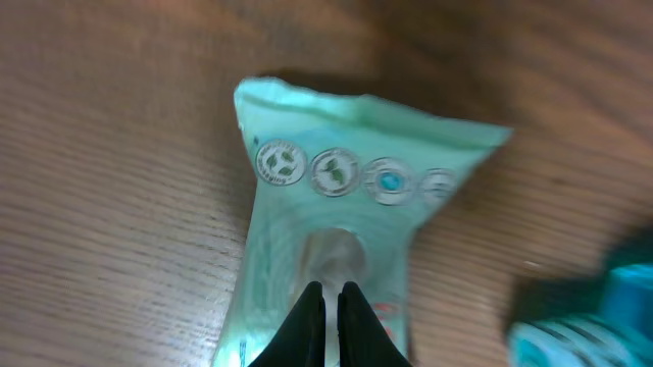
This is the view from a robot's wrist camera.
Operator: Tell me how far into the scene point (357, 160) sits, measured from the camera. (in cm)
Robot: 11.9 centimeters
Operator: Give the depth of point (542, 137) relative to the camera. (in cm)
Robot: 13.1 centimeters
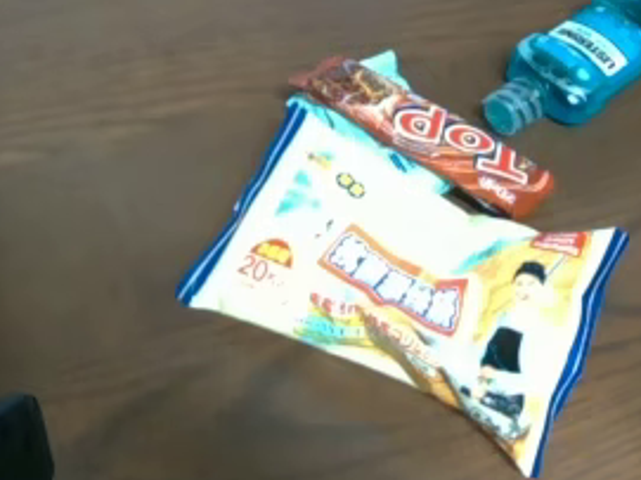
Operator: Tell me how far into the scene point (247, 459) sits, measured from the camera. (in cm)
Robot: 41.0 centimeters
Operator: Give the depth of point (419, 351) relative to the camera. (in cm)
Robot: 40.1 centimeters
